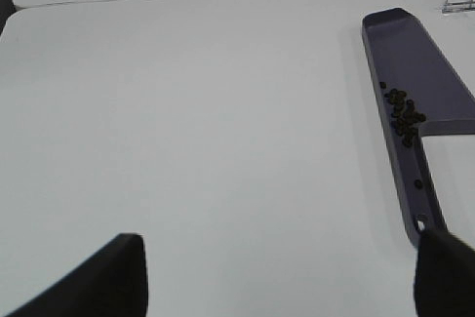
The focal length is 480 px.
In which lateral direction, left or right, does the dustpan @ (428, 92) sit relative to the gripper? Right.
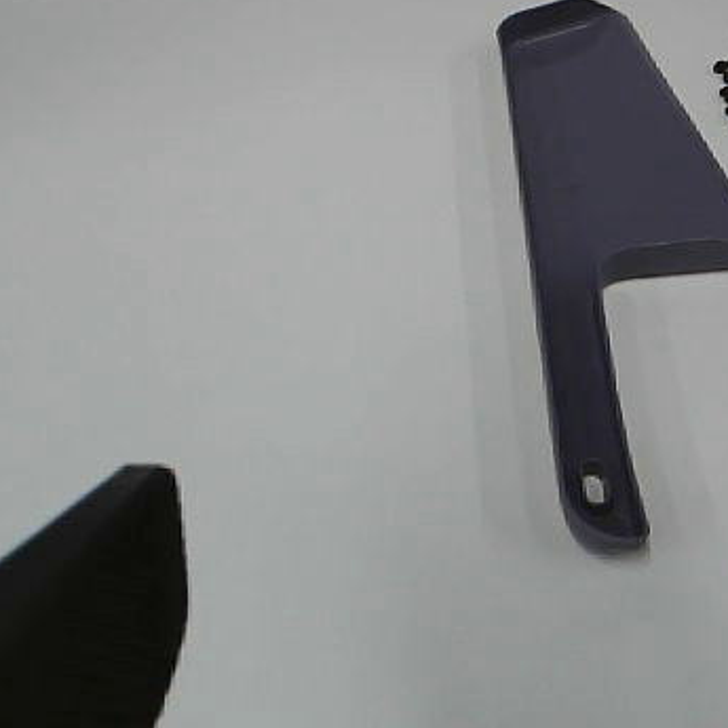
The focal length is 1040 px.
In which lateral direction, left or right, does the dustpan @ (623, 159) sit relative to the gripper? Right.
